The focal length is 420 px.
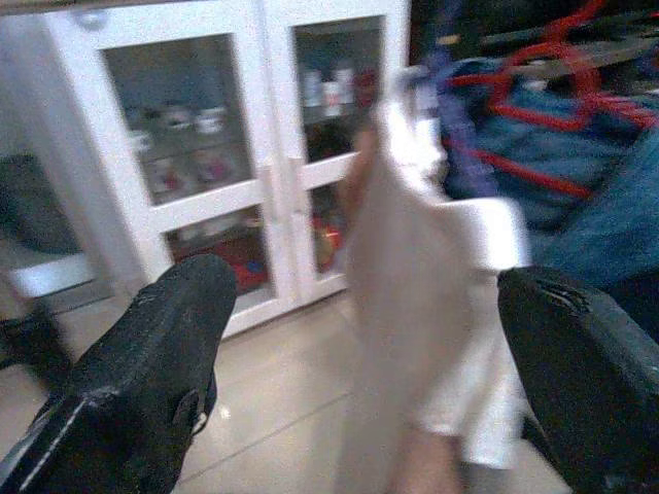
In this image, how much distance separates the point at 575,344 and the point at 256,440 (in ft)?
3.162

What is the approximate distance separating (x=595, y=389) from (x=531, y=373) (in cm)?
2.0

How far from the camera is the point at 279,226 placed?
1.030 m

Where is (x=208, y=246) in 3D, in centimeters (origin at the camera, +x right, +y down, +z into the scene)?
(-30.7, -0.5, 102.6)

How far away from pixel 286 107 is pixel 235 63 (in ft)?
0.454

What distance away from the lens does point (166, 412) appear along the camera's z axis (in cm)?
6.7

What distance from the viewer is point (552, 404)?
82 mm

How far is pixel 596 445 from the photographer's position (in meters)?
0.070

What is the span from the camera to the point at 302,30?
882 millimetres

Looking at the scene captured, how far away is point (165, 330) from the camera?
6.7 centimetres

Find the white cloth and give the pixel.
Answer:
(412, 300)

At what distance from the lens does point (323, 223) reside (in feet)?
3.707

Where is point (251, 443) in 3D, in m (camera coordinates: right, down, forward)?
(-0.180, 0.427, 0.918)

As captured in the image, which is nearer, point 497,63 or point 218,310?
point 218,310

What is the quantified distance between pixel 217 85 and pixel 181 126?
11.3cm

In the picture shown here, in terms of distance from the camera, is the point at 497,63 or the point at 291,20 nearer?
the point at 497,63

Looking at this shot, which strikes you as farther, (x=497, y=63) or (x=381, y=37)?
(x=381, y=37)

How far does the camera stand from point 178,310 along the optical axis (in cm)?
7.2
